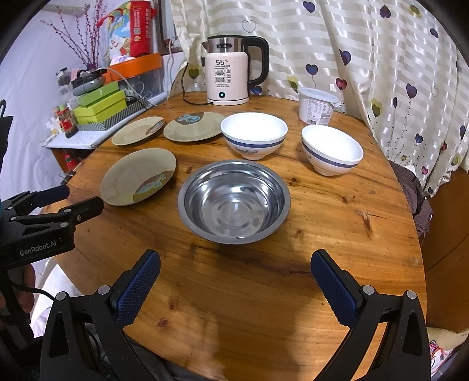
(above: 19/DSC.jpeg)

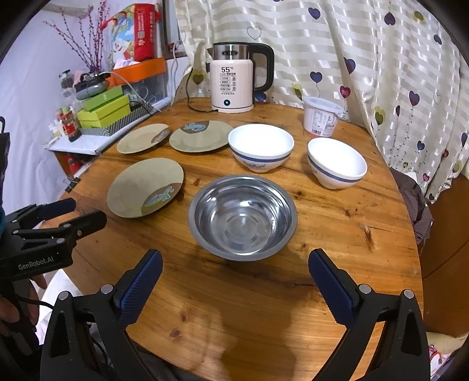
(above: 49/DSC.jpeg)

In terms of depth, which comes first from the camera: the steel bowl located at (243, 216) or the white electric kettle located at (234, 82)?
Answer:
the steel bowl
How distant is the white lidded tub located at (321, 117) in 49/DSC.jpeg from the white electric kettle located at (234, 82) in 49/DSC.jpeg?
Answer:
27.2 cm
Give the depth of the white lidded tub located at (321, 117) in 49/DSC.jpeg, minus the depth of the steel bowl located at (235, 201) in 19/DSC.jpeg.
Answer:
13.8 cm
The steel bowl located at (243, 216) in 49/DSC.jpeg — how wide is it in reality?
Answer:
12.9 cm
